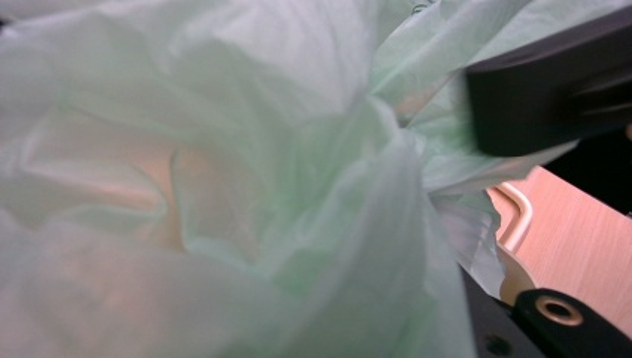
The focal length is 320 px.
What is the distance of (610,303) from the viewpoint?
1.039ft

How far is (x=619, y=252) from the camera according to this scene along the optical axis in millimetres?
359

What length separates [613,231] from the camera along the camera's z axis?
0.378m

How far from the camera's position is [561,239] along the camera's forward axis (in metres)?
0.359

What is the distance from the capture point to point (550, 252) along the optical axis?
1.132 feet

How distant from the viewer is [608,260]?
0.351m

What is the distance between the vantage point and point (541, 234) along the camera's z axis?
0.359 meters

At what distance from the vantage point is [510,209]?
0.379 m
